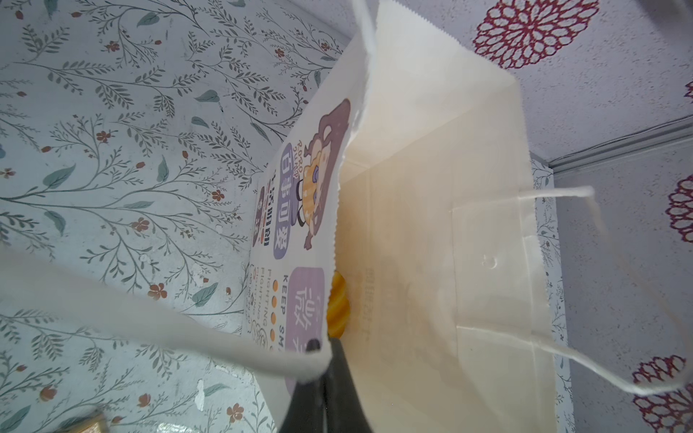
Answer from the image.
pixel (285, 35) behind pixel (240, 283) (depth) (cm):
9.6
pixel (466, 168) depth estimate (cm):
16.9
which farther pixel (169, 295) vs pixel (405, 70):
pixel (169, 295)
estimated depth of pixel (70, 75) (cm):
28.4
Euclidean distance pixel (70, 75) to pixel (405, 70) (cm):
38.3
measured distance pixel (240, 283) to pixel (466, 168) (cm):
28.3
